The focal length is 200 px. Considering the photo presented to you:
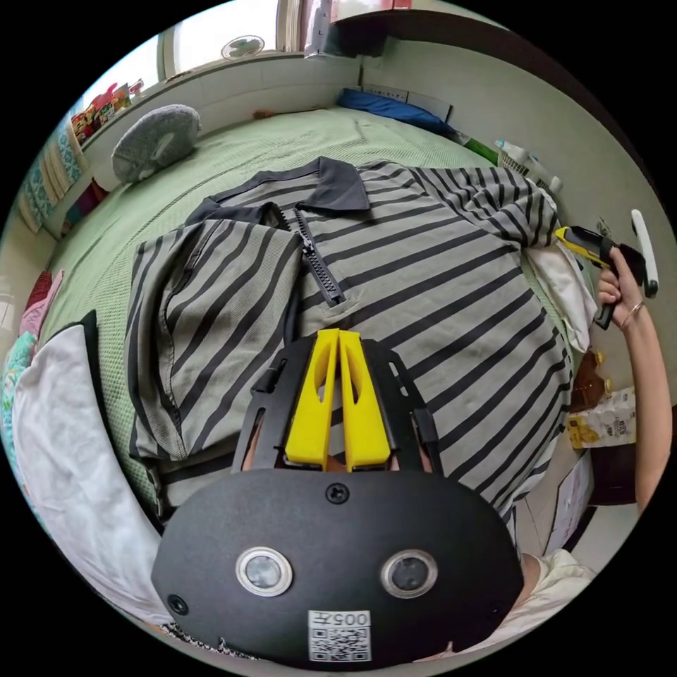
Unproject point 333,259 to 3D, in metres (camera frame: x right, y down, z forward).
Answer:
(-0.009, -0.096, 0.215)

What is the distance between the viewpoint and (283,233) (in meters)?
0.20

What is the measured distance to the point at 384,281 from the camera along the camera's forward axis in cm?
20.8

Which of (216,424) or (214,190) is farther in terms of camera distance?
(214,190)

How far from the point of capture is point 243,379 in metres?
0.17

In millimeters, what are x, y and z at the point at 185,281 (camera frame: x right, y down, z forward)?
(-194, -76, 192)

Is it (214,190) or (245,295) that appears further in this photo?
(214,190)

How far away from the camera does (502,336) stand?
0.639ft

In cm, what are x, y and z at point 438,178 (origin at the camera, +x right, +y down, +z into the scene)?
(20.3, -34.6, 30.1)

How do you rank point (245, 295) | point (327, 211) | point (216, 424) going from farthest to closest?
1. point (327, 211)
2. point (245, 295)
3. point (216, 424)

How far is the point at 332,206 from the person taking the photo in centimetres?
23.6

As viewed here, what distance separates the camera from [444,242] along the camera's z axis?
22.5 centimetres

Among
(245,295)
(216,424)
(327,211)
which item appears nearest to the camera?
(216,424)

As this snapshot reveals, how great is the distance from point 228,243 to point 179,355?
149 millimetres

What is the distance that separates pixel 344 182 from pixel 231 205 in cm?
18.6

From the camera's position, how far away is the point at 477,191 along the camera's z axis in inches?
11.49

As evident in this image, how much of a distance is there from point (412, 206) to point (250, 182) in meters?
0.28

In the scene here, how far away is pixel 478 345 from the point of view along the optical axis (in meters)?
0.19

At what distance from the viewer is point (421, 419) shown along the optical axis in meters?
0.07

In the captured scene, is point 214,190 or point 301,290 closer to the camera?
point 301,290

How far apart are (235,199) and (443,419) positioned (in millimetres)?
414

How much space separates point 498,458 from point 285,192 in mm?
463

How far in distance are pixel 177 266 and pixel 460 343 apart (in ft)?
1.15
